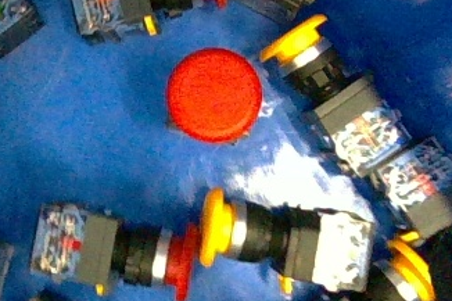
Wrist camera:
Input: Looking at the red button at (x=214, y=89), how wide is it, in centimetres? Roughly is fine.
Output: I'd say 4 cm.
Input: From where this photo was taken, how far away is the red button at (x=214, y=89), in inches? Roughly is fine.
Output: I'd estimate 9 in.
